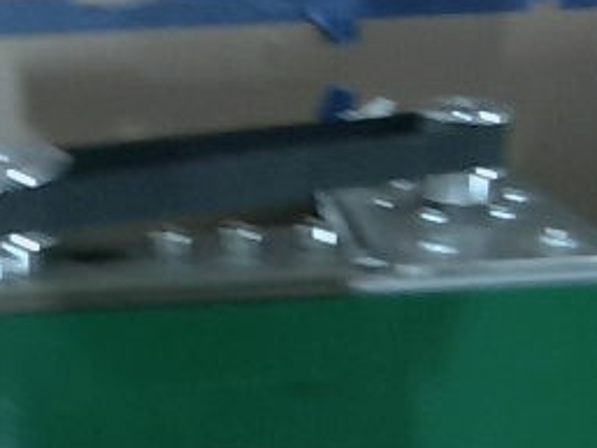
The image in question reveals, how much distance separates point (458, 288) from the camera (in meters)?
0.211

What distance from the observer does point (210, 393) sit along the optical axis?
209 millimetres

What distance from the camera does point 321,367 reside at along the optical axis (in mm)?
211

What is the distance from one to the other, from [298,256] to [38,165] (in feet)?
0.173

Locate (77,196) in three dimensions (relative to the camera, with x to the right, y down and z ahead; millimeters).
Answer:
(-41, -5, 197)

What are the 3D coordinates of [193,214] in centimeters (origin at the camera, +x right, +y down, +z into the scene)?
(-2.1, -0.2, 21.0)

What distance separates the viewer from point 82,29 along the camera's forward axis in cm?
25.4

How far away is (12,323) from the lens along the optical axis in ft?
0.649

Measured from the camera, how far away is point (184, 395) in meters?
0.208

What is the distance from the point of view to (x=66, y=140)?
261 mm

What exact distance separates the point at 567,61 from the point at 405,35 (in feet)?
0.140

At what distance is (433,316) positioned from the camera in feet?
0.693

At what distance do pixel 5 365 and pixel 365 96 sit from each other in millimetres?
116

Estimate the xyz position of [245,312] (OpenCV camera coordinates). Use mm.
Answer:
(-10, 17, 205)

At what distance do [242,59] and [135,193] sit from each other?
0.071m

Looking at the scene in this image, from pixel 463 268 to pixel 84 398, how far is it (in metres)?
0.078

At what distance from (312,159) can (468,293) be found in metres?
0.040

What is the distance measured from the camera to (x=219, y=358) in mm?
207
